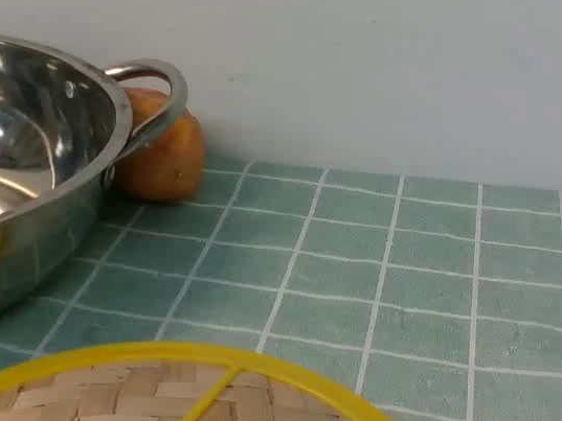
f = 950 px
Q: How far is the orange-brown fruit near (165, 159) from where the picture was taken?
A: ~21.0 inches.
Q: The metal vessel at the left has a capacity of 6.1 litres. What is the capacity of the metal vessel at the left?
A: The metal vessel has a capacity of 6.1 litres.
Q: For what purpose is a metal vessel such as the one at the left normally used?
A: Holding or preparing food
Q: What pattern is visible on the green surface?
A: The green surface bears a grid of pale lines resembling square tiles.
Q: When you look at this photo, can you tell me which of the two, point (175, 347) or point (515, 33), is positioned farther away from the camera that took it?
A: Point (515, 33).
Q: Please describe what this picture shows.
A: The picture shows a green tiled surface against a pale wall, with a shiny metal vessel and a rounded orange-brown object at the left and part of a yellow-rimmed woven item in the foreground.
